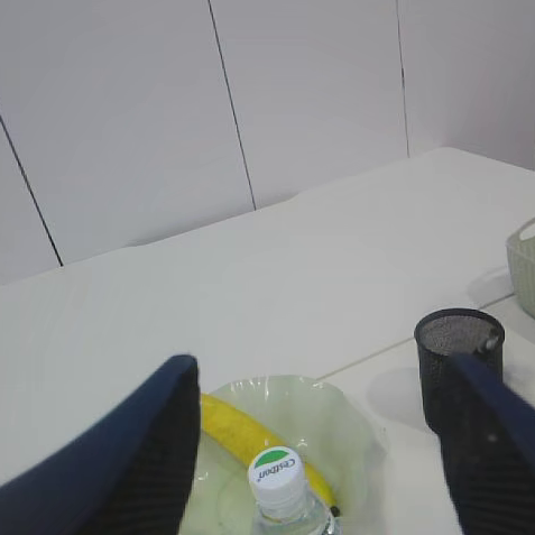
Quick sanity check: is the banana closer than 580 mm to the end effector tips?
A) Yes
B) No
A
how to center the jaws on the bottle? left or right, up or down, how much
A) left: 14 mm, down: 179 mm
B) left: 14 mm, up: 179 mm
A
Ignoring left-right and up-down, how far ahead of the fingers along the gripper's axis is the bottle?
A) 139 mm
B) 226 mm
A
